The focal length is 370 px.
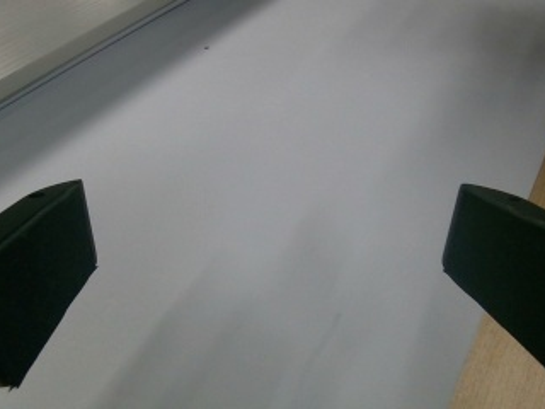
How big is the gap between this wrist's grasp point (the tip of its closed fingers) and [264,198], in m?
0.057

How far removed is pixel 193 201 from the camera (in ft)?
0.536

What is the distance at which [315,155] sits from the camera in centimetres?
18.7

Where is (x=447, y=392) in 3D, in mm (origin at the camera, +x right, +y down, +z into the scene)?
(59, 64, 130)

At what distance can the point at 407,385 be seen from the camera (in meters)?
0.130

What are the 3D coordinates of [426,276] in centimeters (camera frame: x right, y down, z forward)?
(6.2, 2.9, 15.5)

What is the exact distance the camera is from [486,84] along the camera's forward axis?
0.237 m

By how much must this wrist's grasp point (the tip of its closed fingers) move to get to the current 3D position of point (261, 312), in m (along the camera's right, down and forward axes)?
(-0.005, 0.038, 0.026)

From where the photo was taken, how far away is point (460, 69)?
9.59 inches

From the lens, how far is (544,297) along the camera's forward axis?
7.1cm

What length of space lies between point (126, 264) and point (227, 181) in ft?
0.191

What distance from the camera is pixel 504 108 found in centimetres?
22.5

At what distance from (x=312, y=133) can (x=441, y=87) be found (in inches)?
3.70

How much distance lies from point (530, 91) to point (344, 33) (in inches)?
4.70

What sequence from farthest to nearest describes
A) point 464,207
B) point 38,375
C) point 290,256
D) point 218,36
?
point 218,36 > point 290,256 > point 38,375 > point 464,207

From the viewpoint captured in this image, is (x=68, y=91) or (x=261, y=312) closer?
(x=261, y=312)

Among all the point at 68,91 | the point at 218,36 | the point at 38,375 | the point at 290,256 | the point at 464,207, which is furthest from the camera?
the point at 218,36

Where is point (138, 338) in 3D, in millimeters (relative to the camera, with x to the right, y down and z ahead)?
(-48, 47, 127)

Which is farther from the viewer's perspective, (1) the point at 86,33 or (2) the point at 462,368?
(1) the point at 86,33

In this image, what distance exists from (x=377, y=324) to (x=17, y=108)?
0.202 m

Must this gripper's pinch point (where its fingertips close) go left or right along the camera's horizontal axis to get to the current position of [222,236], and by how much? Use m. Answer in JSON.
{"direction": "left", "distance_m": 0.022}

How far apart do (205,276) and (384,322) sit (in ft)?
0.229

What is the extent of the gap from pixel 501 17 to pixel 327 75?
0.162 meters

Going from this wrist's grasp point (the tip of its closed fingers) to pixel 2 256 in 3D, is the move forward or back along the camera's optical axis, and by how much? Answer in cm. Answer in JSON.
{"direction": "back", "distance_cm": 5.1}

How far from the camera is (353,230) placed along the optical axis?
0.537ft

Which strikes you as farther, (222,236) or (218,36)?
(218,36)

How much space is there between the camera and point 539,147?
0.208m
